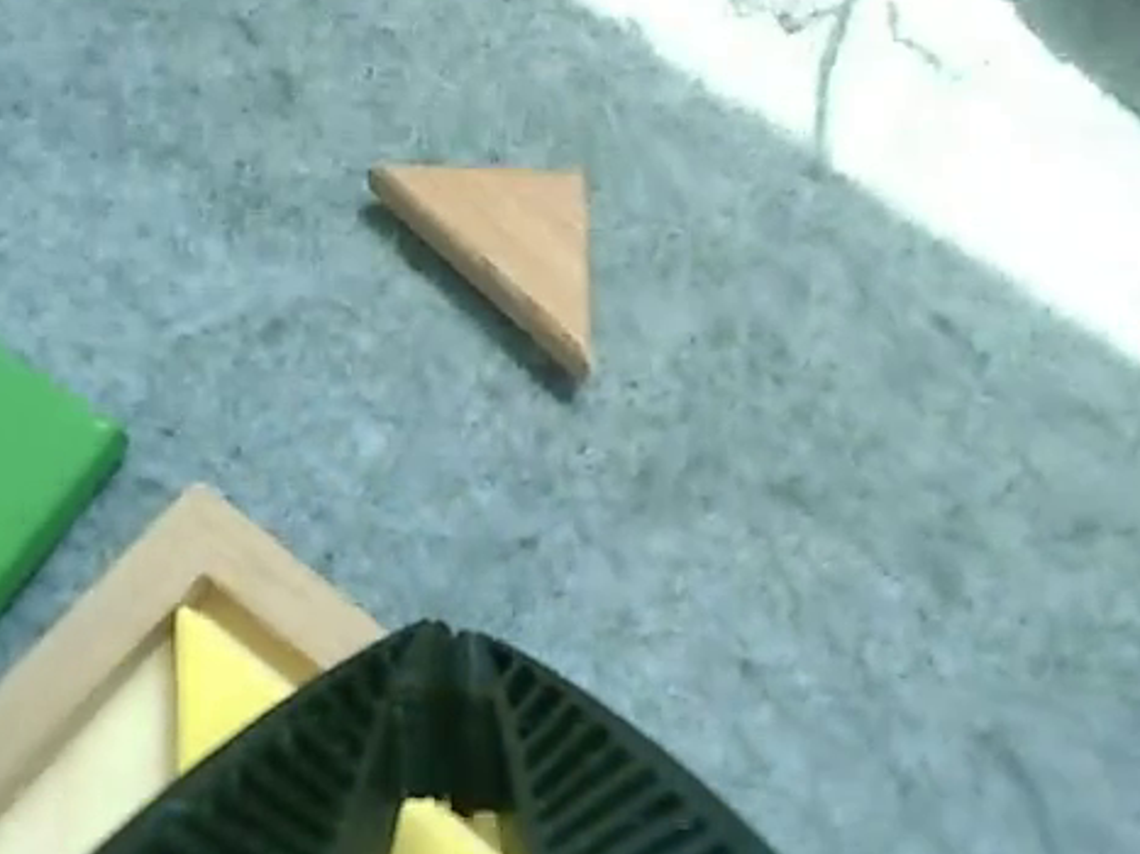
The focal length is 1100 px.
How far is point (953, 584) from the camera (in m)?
0.171
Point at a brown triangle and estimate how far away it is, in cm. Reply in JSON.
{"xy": [511, 228], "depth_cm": 17.2}
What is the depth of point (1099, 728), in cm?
16.6
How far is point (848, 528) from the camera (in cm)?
17.2
